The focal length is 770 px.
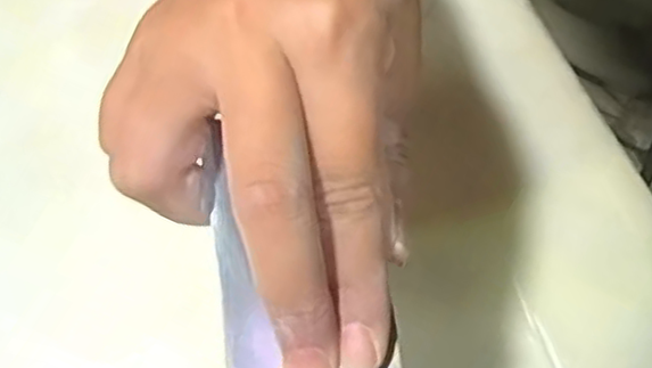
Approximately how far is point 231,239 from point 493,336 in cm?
13.5

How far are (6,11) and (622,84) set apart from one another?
34.3cm

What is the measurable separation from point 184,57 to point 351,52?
0.041 m

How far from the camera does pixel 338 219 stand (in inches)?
7.16

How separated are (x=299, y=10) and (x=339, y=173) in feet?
0.127

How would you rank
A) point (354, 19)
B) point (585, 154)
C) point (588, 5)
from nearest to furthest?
point (354, 19) → point (585, 154) → point (588, 5)

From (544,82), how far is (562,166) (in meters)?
0.042

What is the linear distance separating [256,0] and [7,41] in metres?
0.234

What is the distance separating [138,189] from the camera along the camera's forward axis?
175 mm

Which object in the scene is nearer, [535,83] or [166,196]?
[166,196]

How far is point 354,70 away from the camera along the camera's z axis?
0.581 ft

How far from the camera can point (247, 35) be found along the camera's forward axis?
0.178 metres

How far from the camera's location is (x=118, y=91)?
0.198 m

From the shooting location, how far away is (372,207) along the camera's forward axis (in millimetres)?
183

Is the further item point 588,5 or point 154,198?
point 588,5

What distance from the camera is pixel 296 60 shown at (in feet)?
0.579

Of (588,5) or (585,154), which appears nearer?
(585,154)

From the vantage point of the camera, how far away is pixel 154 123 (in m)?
0.178

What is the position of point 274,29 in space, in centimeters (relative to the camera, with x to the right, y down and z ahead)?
(-1.2, -3.6, 17.7)

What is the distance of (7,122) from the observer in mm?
353

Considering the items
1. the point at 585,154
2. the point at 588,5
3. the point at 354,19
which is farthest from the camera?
the point at 588,5

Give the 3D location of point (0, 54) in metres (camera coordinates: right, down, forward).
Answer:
(-0.156, -0.062, 0.363)

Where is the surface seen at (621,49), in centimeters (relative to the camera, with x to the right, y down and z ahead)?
(16.9, -7.7, 44.8)
